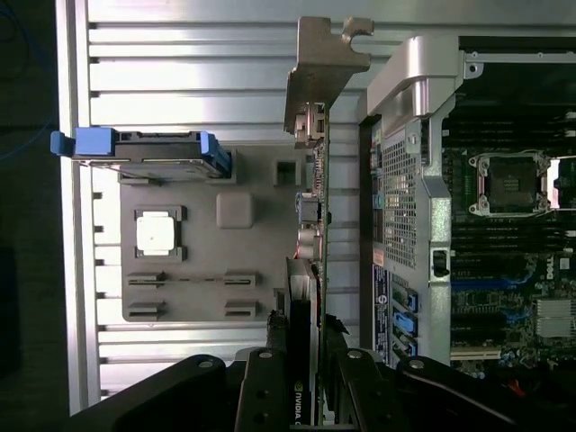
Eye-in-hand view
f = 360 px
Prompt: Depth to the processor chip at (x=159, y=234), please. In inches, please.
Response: 15.8 inches

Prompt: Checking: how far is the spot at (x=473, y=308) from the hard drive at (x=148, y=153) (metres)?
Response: 0.391 metres

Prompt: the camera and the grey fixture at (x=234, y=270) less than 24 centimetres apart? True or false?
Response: false

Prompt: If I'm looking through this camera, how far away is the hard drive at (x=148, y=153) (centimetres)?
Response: 26.6 centimetres

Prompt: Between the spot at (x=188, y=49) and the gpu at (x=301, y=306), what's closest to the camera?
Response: the gpu at (x=301, y=306)

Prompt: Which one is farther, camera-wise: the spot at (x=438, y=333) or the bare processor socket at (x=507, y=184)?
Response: the bare processor socket at (x=507, y=184)

